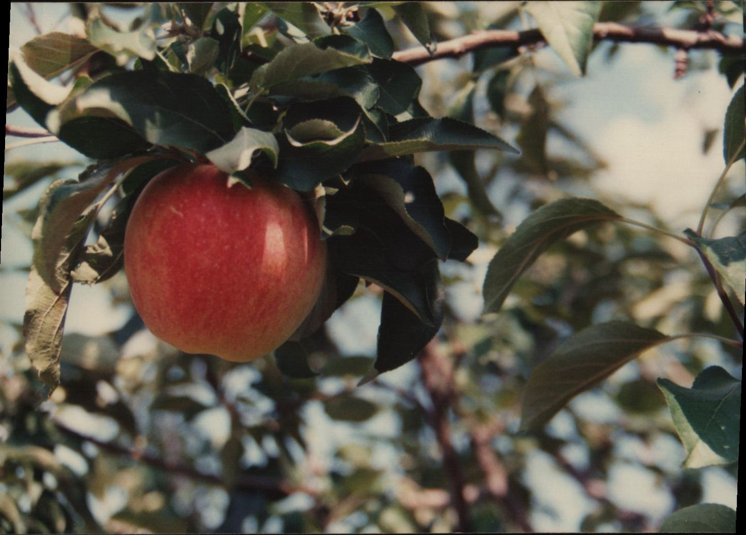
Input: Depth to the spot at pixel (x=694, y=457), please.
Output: Approx. 439 mm.
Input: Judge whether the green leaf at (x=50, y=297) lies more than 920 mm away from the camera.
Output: Nope.
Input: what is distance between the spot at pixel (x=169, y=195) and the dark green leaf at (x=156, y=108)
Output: Approx. 39 mm.
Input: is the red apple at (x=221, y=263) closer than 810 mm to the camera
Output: Yep.
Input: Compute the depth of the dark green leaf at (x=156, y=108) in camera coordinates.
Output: Approx. 438 mm.
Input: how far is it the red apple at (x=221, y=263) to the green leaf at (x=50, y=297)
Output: Approx. 73 mm.
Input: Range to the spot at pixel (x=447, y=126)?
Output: Approx. 465 mm.
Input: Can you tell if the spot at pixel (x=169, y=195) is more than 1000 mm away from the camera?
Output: Nope.
